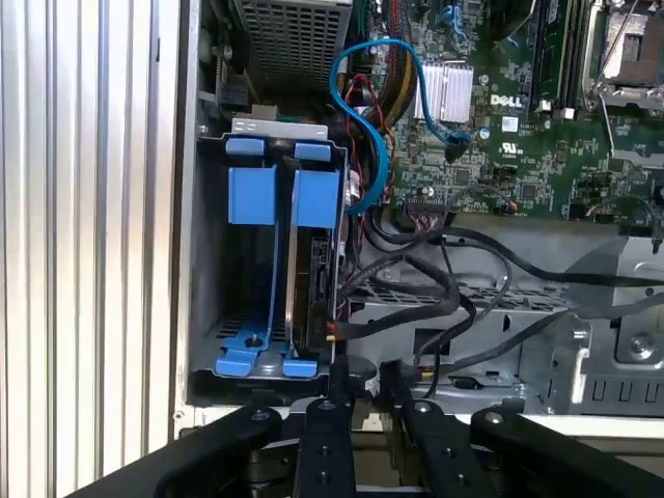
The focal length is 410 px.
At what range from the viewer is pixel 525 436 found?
0.096 meters

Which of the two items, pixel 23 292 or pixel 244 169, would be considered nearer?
pixel 244 169

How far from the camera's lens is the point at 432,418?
10.8 cm

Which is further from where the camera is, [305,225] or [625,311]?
[625,311]

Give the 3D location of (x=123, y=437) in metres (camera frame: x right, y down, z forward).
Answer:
(-0.178, 0.157, 0.349)

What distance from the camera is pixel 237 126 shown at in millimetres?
188

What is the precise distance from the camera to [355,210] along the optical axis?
0.822 ft

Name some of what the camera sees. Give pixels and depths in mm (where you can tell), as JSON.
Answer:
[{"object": "disk", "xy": [311, 272], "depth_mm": 202}, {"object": "black wire", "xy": [408, 317]}, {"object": "blue cable", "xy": [378, 145]}]

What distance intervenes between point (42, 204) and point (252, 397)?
26.3 centimetres

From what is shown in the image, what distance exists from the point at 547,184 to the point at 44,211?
0.415 metres

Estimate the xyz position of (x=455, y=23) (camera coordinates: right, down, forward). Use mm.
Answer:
(94, -175, 308)

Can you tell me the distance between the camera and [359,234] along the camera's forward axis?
319mm

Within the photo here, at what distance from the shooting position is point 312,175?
0.191m

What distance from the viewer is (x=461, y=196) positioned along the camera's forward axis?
33.6 centimetres

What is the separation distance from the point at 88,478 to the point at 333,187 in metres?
0.343

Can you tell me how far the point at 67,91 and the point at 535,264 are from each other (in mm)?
415

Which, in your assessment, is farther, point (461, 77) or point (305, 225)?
point (461, 77)

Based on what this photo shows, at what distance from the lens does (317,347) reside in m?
0.200
